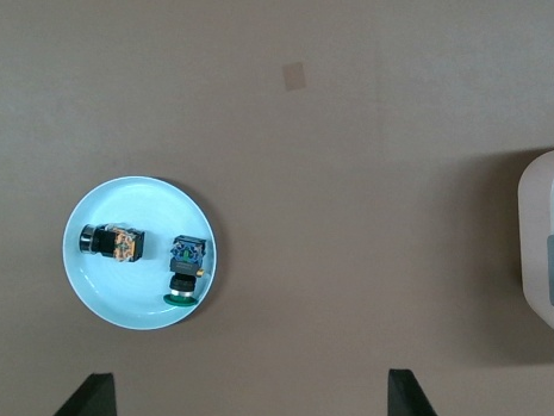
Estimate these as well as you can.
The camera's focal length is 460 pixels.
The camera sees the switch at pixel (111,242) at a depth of 532mm.
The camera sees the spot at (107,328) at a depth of 577mm.
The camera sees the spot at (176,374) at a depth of 577mm.
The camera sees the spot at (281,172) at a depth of 540mm.
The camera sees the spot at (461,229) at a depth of 532mm.
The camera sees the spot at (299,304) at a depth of 555mm.
